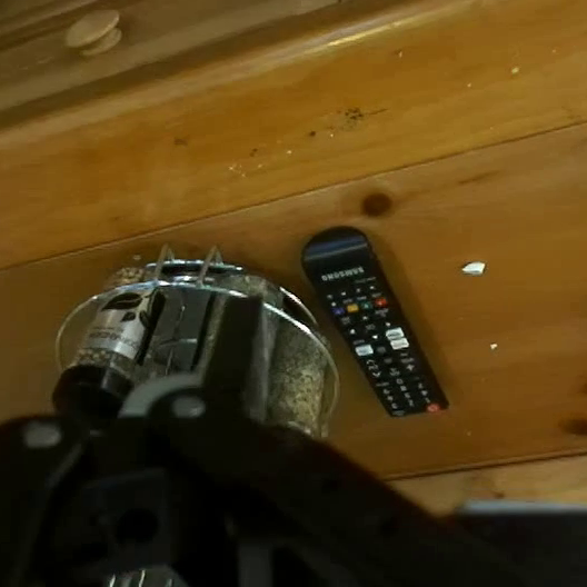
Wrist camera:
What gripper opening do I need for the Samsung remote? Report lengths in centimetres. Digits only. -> 4
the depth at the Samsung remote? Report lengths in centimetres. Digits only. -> 49
